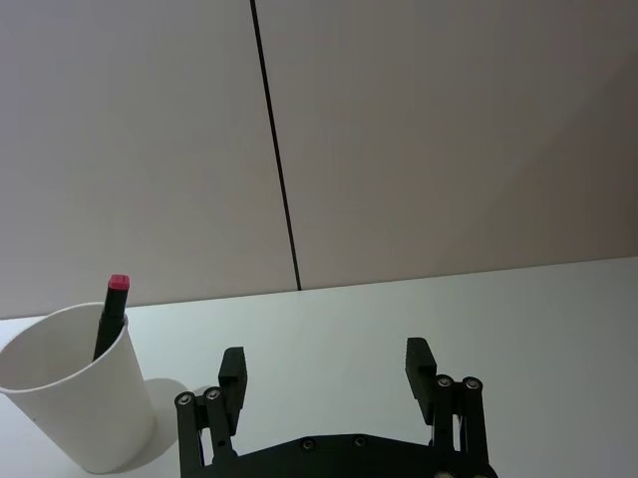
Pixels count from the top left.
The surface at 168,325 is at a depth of forty-six centimetres.
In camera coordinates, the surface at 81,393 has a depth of twenty-six centimetres.
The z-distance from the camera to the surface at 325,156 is forty-one centimetres.
